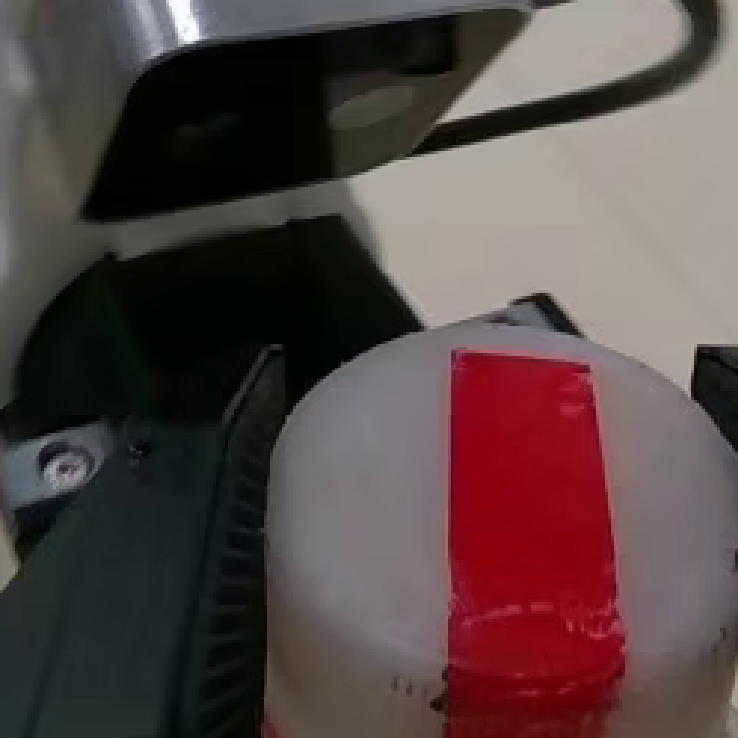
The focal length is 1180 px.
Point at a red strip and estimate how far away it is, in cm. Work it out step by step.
Location: (537, 635)
Edge pixels: (456, 581), (616, 589)
Apparent span = √((616 - 456)² + (589 - 581)²) = 160 px
Physical span ≈ 1.1 cm
Depth = focal length × physical span / apparent span = 1180 × 1.1 / 160 = 8.1 cm
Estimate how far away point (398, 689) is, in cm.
7.8
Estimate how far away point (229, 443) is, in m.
0.082
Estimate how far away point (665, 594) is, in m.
0.080
